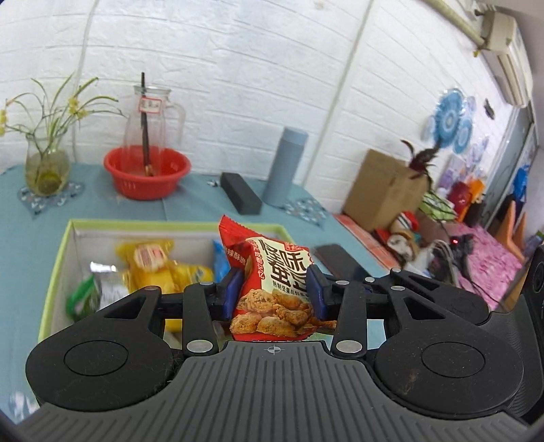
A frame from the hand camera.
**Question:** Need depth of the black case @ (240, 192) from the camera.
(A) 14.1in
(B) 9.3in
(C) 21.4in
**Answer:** C

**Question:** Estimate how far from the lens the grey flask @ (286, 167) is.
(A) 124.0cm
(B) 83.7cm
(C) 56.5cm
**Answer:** C

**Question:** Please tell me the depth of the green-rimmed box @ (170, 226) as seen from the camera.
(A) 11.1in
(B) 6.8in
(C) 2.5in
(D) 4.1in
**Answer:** A

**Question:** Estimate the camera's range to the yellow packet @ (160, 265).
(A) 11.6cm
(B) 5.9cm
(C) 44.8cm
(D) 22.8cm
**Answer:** D

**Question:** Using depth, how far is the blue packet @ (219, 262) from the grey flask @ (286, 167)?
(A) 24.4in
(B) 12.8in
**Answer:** B

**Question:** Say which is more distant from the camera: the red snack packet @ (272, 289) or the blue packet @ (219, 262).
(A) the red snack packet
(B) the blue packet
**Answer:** B

